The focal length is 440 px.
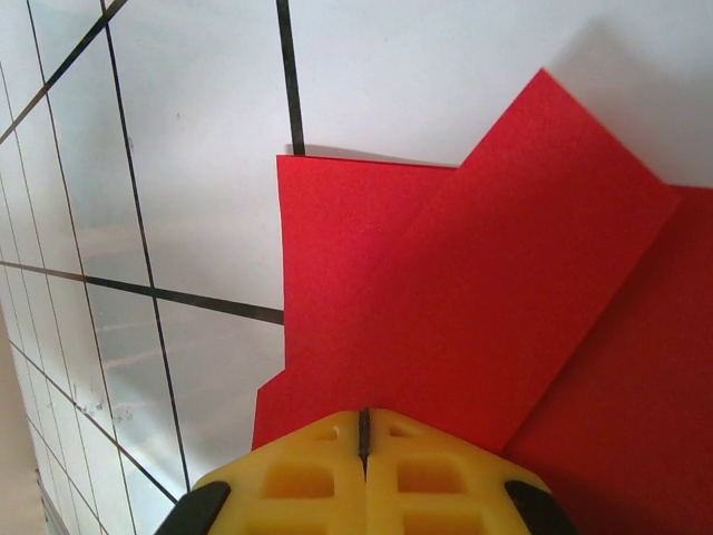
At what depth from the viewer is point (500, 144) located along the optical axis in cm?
6.2

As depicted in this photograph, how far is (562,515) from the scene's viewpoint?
0.055 m

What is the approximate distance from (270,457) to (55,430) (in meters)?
0.460

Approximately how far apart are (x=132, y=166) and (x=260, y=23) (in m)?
0.093

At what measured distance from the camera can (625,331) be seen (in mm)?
58

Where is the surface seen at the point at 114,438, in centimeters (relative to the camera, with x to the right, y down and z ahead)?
(-14.4, 9.9, 26.0)

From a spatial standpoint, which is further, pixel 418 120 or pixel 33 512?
pixel 33 512

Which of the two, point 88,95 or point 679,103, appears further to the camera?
point 88,95

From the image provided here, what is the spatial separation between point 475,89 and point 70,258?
0.859 ft

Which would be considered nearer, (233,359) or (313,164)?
(313,164)

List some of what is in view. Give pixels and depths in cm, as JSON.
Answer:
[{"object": "folded paper", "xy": [468, 279], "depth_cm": 7.1}]

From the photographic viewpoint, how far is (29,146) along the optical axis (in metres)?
0.274

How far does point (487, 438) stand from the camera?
7.4 cm

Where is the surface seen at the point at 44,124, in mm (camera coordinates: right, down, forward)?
(-172, -82, 240)

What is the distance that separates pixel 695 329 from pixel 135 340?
0.667 ft

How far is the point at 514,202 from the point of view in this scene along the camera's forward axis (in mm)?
63

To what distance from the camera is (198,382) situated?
0.156 meters

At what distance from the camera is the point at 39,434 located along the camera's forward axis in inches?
20.00
